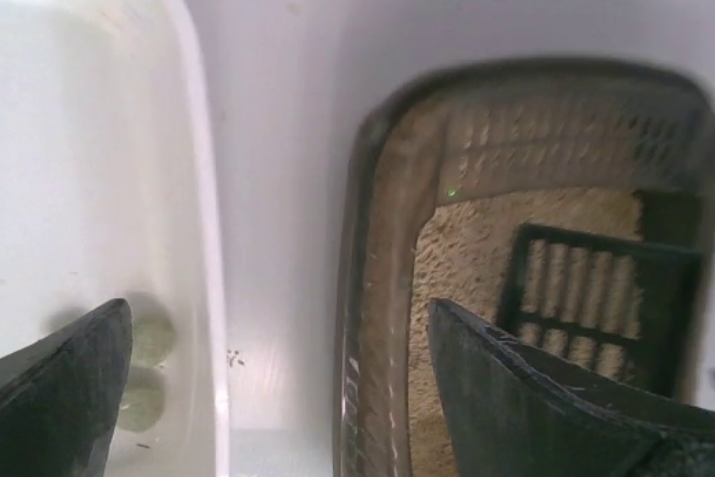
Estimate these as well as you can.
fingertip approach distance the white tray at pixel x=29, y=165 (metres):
0.141
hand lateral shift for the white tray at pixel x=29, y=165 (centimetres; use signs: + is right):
-13.8
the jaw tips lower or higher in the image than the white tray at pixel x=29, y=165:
lower
